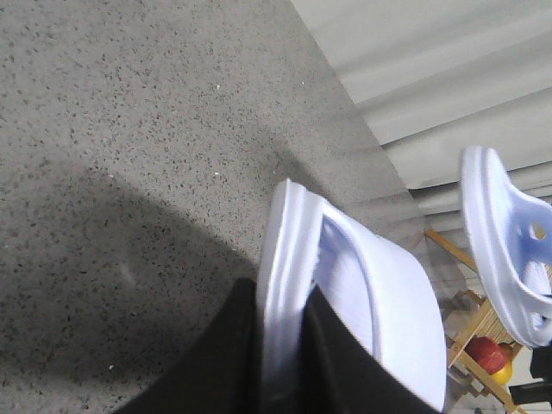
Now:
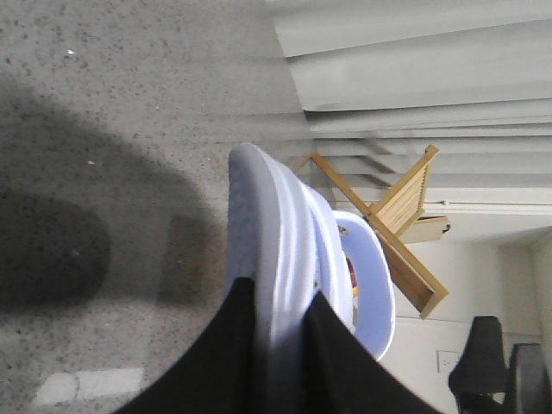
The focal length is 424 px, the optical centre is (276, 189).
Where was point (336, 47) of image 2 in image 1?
[428, 128]
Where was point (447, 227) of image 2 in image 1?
out of view
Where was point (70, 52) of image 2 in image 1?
[216, 173]
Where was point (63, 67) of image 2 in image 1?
[213, 184]
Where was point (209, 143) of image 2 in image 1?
hidden
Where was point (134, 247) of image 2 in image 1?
hidden
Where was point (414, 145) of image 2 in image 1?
hidden
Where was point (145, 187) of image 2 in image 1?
hidden
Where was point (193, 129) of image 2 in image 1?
hidden
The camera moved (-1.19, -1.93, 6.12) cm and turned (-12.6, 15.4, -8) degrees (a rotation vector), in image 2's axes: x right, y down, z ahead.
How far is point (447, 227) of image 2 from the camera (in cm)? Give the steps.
In image 1: out of view, so can't triangulate
Depth by eye ≈ 155.3 cm
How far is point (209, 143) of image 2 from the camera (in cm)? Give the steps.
In image 1: hidden, so can't triangulate
Depth by eye ≈ 41.3 cm
